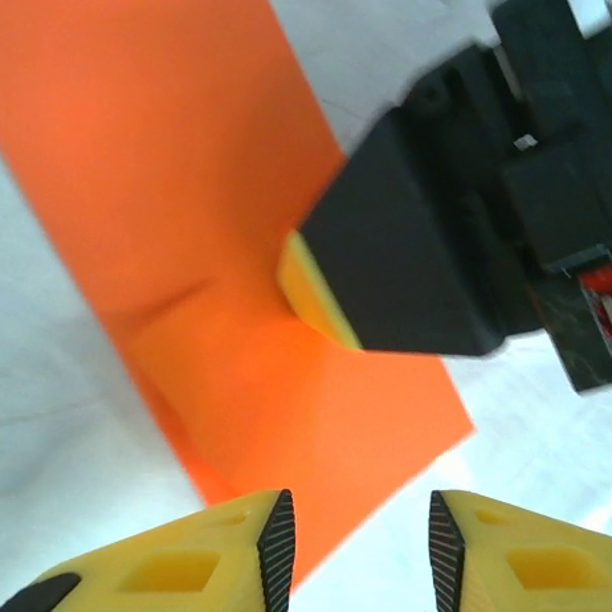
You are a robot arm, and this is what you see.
Operator: Is the gripper to the left of the orange sheet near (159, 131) in the image? Answer yes or no.
Robot: No.
Operator: With 6.3 cm more along my pointing direction, would I still be short of the orange sheet? Answer yes or no.
Robot: Yes.
